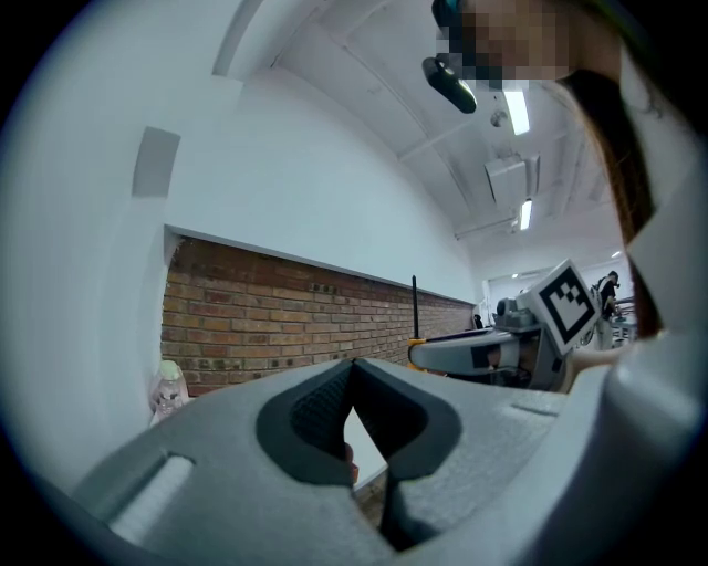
Could you check which is nearer to the camera, the spot at (395, 229) or the spot at (240, 249)? Reply in plain English. Answer: Of the spot at (395, 229) and the spot at (240, 249), the shallower in depth is the spot at (240, 249).
what is the distance from camera to the spot at (474, 254) minus the distance to the spot at (361, 253)
(Unit: cm) Reply in plain English. Answer: Subtracting the depth of the spot at (361, 253) from that of the spot at (474, 254) gives 316.7 centimetres.
Where along the depth axis is the spot at (430, 215), counting from the camera? (Unit: cm) Reply in plain English. Answer: Measured from the camera, the spot at (430, 215) is 223.6 centimetres away.
delta depth the spot at (300, 362) vs the spot at (263, 369)? (Unit: cm) Reply in plain English. Answer: The spot at (300, 362) is farther from the camera than the spot at (263, 369) by 13.0 centimetres.
How far apart are the spot at (300, 362) and the spot at (474, 254) in real space, point to point? (Unit: cm) Reply in plain English. Answer: From the spot at (300, 362) to the spot at (474, 254) it is 524.8 centimetres.
Tell me the distance between the spot at (395, 229) and the spot at (263, 369). (Unit: cm) Reply in plain English. Answer: Going straight from the spot at (395, 229) to the spot at (263, 369) covers 138.2 centimetres.
